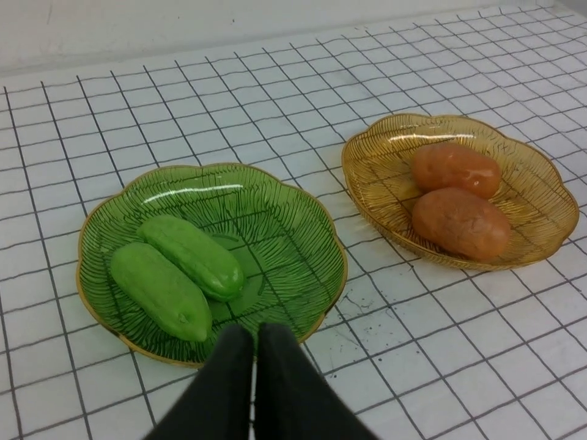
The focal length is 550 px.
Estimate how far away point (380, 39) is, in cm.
91.6
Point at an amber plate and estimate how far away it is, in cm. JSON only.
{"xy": [537, 203], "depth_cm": 62.6}
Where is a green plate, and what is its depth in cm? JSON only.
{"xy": [263, 217], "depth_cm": 59.5}
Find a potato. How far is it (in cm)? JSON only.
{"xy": [458, 220], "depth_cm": 54.7}
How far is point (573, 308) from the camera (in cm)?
54.3
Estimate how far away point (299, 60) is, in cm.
85.0
